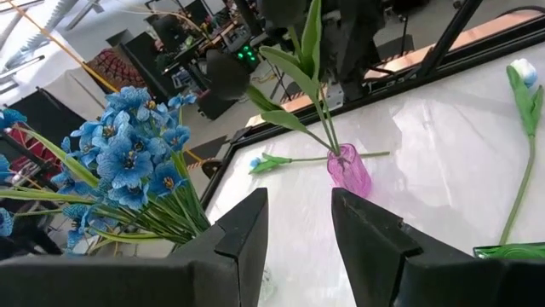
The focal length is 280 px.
The picture puts point [321, 280] at a depth of 36 centimeters.
Of point [159, 187] and point [317, 116], the one farther from the camera is point [317, 116].
The camera depth at point [207, 200] is 67 centimeters.
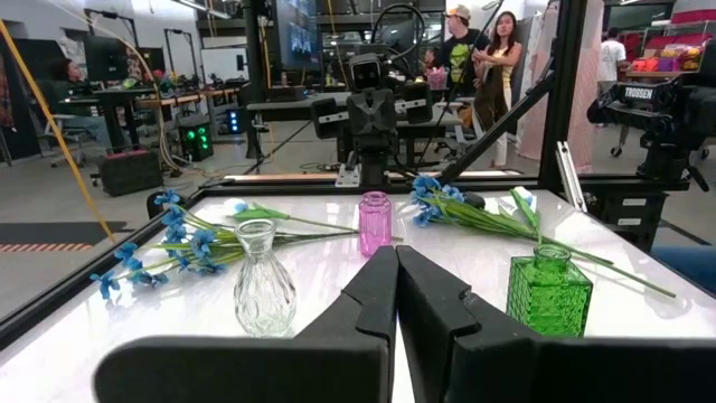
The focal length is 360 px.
The picture puts point [107, 56] at a depth of 351 centimeters.
Of point [179, 147] and point [65, 331], the one farther from the camera is point [179, 147].
The camera depth at point [62, 363] is 33 centimeters.
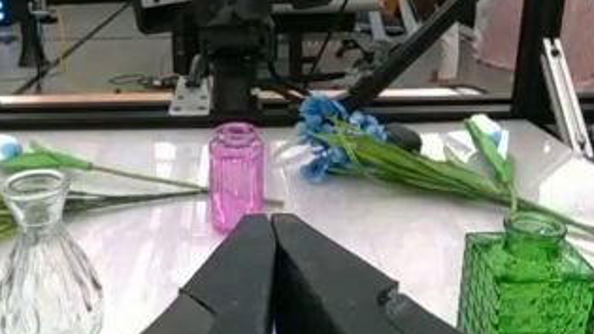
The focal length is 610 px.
The picture puts point [425, 74] at a depth of 399 centimeters.
Of point [451, 257] and point [151, 112], the one farther from the camera is point [151, 112].
The camera depth at point [66, 272] is 31 centimeters.
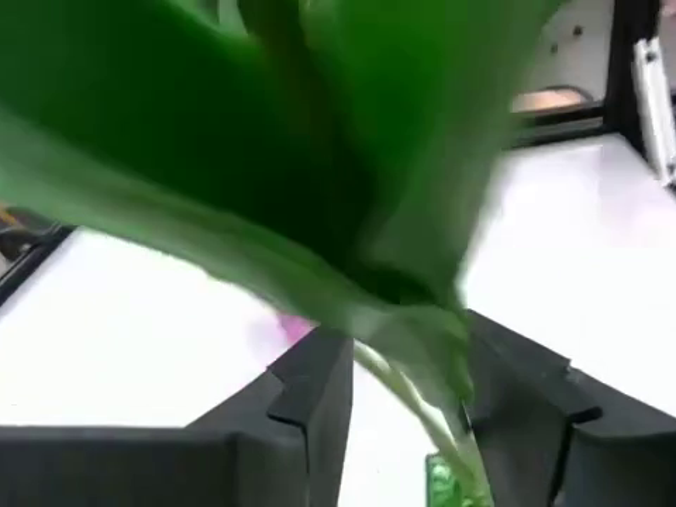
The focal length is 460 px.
The picture puts point [675, 172] at a depth of 43 centimeters.
Of point [324, 397] and point [186, 372], the one farther from the camera is point [186, 372].
The camera depth at point [492, 272] is 39 centimeters.
